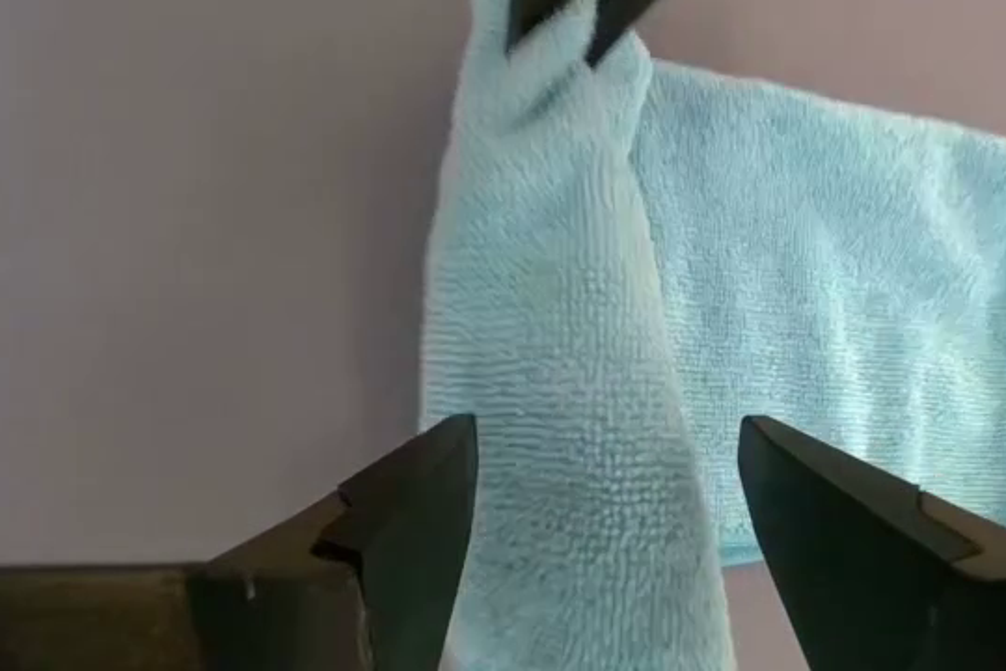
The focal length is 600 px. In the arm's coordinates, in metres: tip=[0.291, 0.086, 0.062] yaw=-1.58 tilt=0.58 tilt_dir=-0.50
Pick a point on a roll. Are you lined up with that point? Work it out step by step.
Roll: at (565, 373)
Going straight down, the gripper lands at: (581, 439)
Error right in the image ≈ -0.003 m
Error up in the image ≈ 0.013 m
Image right, in the arm's axes = (cos(yaw), sin(yaw)) = (cos(-1.58), sin(-1.58)) = (-0.009, -1.000)
Image up, in the arm's axes = (-sin(yaw), cos(yaw)) = (1.000, -0.009)
Move = error right × image right + error up × image up = -0.003 × (-0.009, -1.000) + 0.013 × (1.000, -0.009) = (0.013, 0.003) m
New position = tip + move = (0.291, 0.086) + (0.013, 0.003) = (0.304, 0.089) m
Length of the move = √(0.013² + 0.003²) = 0.013 m
Lined up (within 0.02 m)? 0.013 < 0.02, so yes
